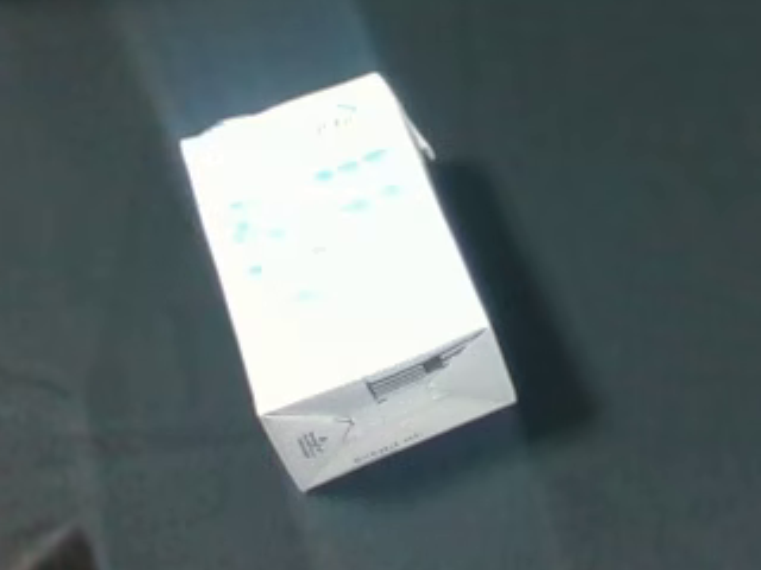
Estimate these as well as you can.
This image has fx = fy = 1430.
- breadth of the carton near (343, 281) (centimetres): 6.2
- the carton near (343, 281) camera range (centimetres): 38.1
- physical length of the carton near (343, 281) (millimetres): 107
